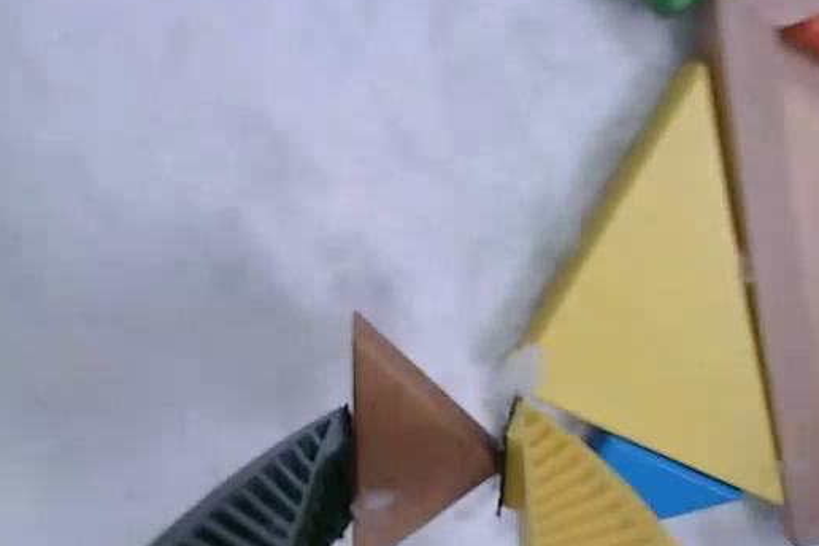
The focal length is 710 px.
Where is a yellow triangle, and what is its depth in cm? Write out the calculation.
Position in the image: (657, 342)
Opposite edges: (535, 321), (744, 282)
Size in the image = √((744 − 535)² + (321 − 282)²) = 213 px
Physical size ≈ 4.1 cm
Depth = focal length × physical size ÷ size in the image = 710 × 4.1 ÷ 213 = 13.7 cm
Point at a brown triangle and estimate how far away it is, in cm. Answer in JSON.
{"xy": [396, 481], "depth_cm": 11.7}
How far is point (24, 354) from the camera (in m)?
0.15
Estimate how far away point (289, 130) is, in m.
0.14
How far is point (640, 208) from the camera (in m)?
0.13
